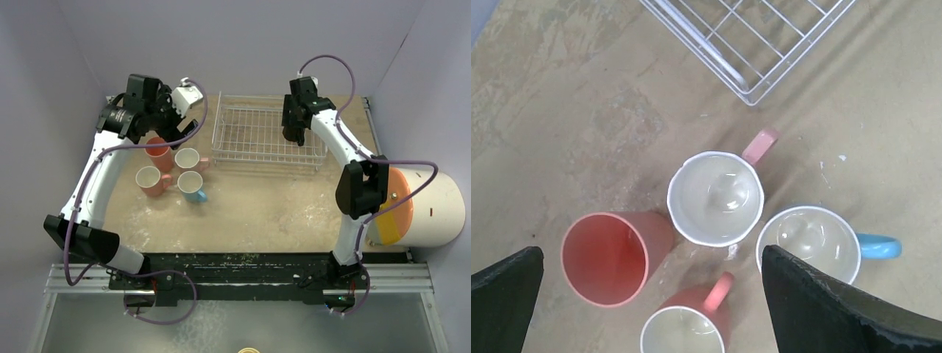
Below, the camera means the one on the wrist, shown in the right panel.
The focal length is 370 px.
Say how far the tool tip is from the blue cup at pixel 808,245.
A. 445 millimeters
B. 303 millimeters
B
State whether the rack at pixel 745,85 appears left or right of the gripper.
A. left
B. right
B
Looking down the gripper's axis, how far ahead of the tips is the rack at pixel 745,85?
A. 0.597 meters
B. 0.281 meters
B
